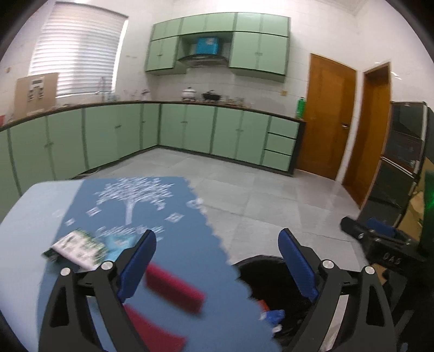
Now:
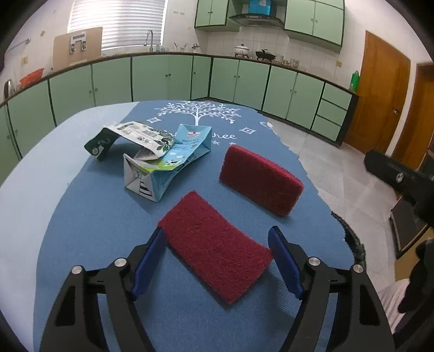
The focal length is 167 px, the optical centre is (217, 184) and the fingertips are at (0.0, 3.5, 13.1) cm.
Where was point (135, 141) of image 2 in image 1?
[76, 260]
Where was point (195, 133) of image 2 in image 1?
[123, 241]
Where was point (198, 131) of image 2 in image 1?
[125, 239]
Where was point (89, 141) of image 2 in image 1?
[44, 252]
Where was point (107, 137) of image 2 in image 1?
[56, 252]
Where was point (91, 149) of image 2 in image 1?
[47, 257]
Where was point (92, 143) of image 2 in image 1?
[47, 253]
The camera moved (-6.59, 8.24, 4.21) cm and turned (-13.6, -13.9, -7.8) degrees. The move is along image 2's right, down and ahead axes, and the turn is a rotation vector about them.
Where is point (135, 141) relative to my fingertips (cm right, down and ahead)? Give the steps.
Same point in image 1: (76, 260)
Lens distortion: too large to triangulate
Estimated depth: about 15.9 cm
Right of the camera: about -8.7 cm
Down from the camera: about -4.6 cm
From the fingertips = (right, down, depth) - fingertips = (-8.7, -4.6, 15.9) - (0.0, 3.5, 13.1) = (-8.7, -8.1, 2.8) cm
Would the fingertips close on that exact spot? no
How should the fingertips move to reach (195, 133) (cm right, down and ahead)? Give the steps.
Same point in image 1: (123, 241)
Lens distortion: too large to triangulate
Estimated depth: about 20.8 cm
Right of the camera: about -2.8 cm
Down from the camera: about -6.6 cm
From the fingertips = (right, down, depth) - fingertips = (-2.8, -6.6, 20.8) - (0.0, 3.5, 13.1) = (-2.8, -10.1, 7.7) cm
Would the fingertips close on that exact spot? no
